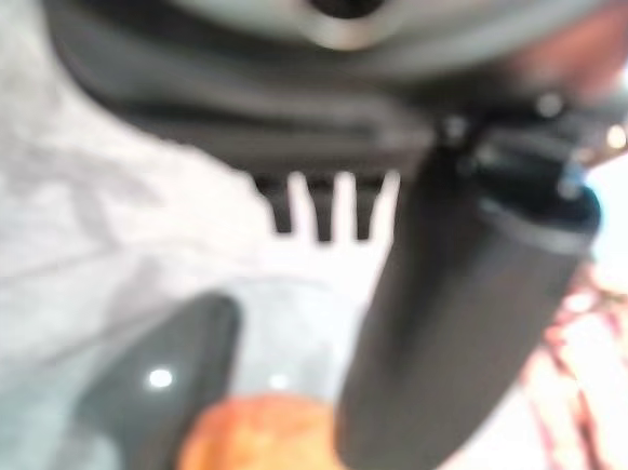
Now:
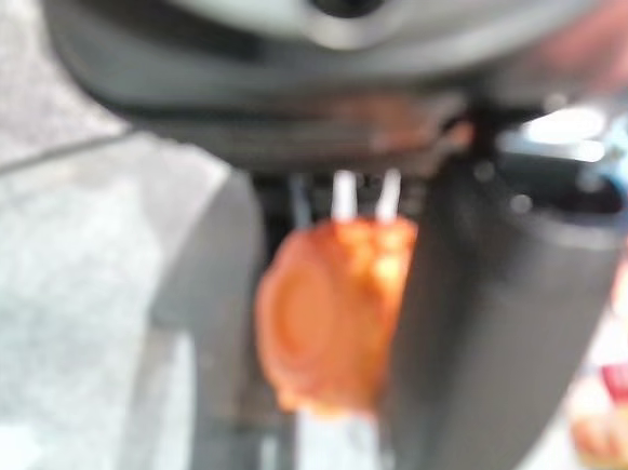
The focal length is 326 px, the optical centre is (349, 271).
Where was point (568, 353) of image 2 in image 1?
on the gripper
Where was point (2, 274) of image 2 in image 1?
out of view
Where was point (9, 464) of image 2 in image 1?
out of view
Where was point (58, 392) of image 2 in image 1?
out of view
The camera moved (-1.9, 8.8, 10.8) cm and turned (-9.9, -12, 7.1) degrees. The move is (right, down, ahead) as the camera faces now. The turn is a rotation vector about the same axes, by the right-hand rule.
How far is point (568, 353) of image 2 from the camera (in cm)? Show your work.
Same point in image 1: it moves with the camera, so can't triangulate
Depth by eye ≈ 5.1 cm
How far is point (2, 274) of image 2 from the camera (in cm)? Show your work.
Same point in image 1: out of view, so can't triangulate
Depth by eye ≈ 12.8 cm
